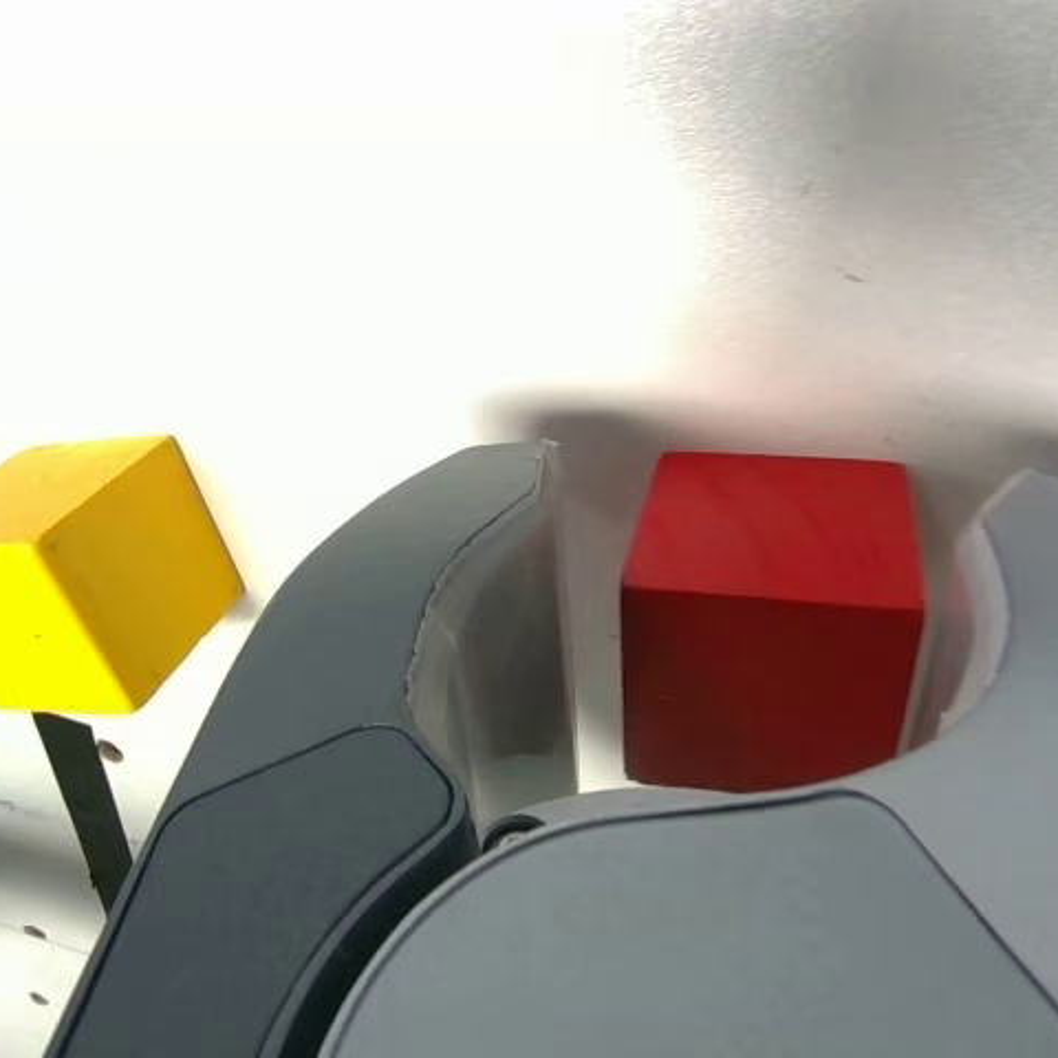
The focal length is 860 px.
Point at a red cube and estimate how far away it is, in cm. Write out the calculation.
Pixel: (770, 583)
Opposite edges: (623, 617), (920, 630)
Size in the image = √((920 - 623)² + (630 - 617)²) = 297 px
Real size ≈ 3.8 cm
Distance from the camera = focal length · real size / size in the image = 860 · 3.8 / 297 = 11.0 cm
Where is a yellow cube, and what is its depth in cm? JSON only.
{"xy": [76, 571], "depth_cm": 15.3}
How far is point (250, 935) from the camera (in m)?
0.06
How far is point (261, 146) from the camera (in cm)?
13.7
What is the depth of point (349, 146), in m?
0.13
